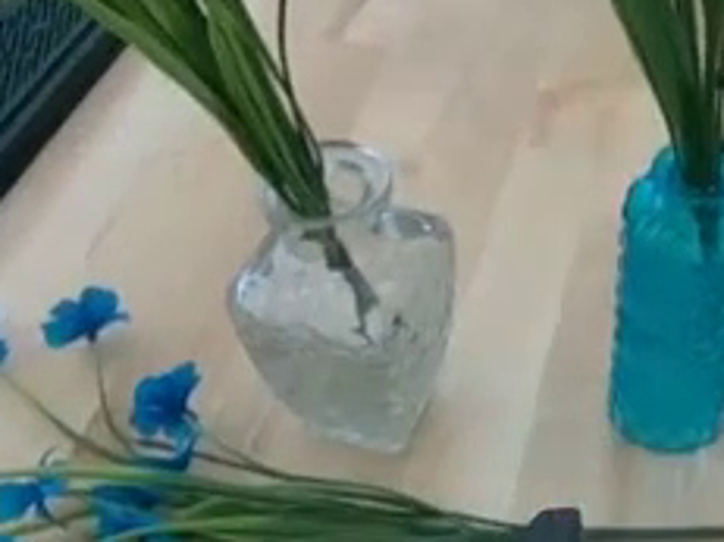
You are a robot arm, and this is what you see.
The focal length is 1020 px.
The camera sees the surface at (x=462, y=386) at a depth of 46.0 cm.
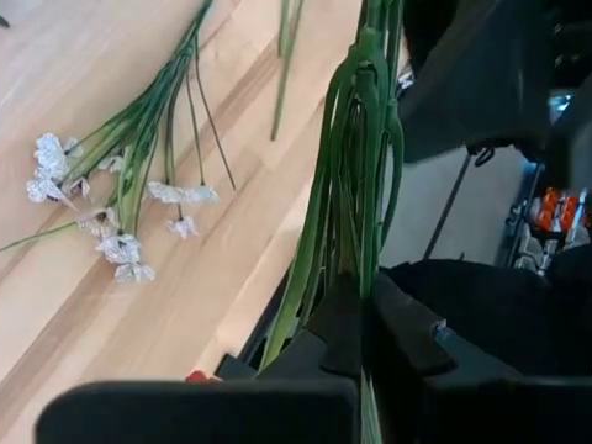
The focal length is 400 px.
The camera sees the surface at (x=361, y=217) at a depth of 10.5 cm.
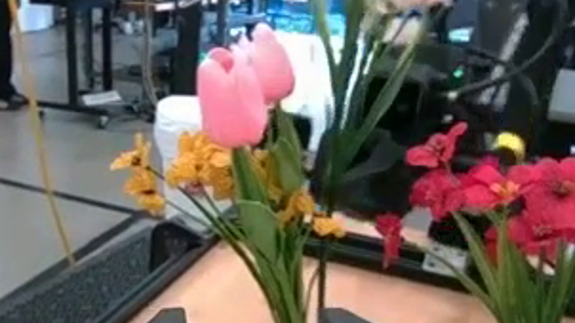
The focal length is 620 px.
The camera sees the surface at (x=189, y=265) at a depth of 79.9 cm.
